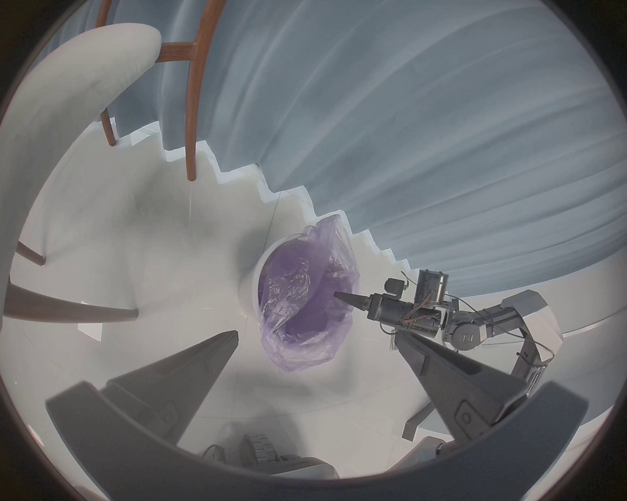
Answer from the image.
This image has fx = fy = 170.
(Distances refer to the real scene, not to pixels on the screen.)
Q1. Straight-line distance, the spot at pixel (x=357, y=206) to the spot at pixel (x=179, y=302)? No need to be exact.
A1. 690 mm.

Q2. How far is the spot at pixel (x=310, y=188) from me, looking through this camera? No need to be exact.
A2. 606 mm.

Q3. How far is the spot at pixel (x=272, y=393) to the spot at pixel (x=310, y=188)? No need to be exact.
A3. 703 mm.

